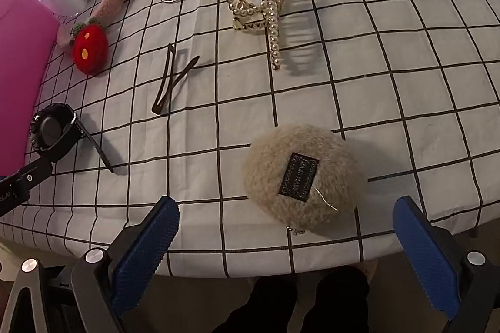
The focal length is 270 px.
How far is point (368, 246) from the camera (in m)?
0.16
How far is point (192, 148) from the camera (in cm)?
20.7
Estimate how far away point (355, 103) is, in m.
0.20
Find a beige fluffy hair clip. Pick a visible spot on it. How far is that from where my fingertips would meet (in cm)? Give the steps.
Where the fingertips would meet: at (289, 204), depth ≈ 12.9 cm
Beige fluffy hair clip: at (305, 178), depth ≈ 14.5 cm
Ahead = object depth − fingertip depth = 14.5 − 12.9 = 1.6 cm
Right of the fingertips ≈ 0.9 cm
Down from the fingertips ≈ -1.0 cm
Straight-line distance = √(ahead² + right² + down²) = √(1.6² + 0.9² + (-1.0)²) = 2.1 cm
